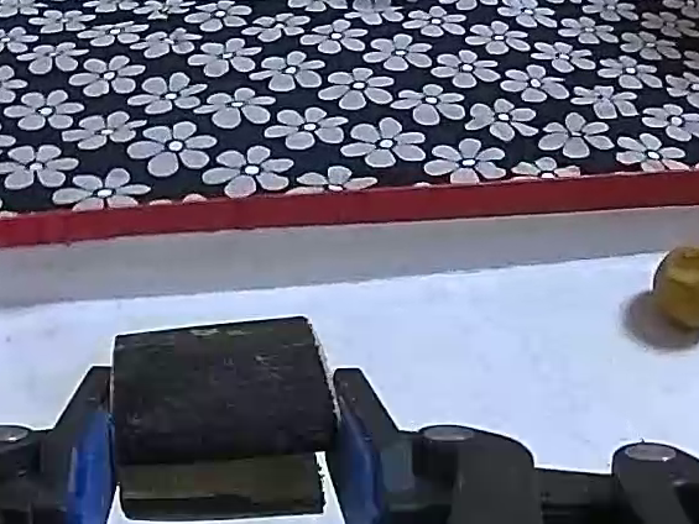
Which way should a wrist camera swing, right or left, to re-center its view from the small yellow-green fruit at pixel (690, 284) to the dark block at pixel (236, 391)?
left

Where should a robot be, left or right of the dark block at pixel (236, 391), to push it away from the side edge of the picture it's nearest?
left

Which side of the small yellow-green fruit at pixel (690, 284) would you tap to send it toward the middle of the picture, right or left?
right

